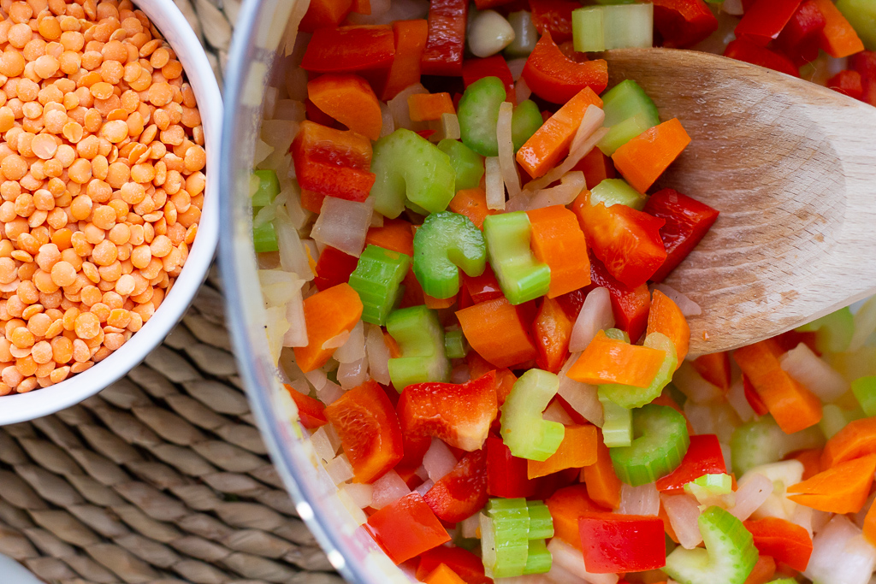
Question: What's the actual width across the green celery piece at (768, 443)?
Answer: 11 mm.

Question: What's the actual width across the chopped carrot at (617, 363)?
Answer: 9 mm.

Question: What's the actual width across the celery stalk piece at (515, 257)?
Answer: 9 mm.

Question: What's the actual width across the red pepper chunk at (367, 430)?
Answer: 12 mm.

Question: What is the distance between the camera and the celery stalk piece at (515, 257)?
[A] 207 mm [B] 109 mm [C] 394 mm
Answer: [A]

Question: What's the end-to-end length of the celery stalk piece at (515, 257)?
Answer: 18 mm.

